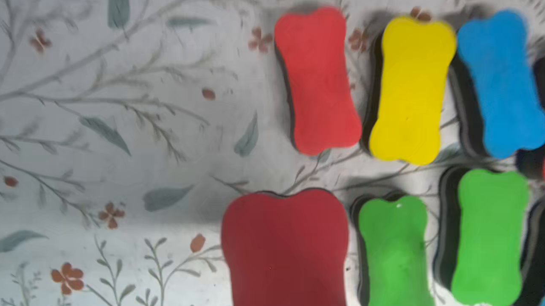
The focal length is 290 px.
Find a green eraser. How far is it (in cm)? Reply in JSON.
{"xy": [397, 263], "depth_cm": 16.0}
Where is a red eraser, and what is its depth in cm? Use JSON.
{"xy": [288, 263], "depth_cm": 8.2}
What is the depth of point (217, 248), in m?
0.175
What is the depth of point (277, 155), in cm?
17.1
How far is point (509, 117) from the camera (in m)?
0.153
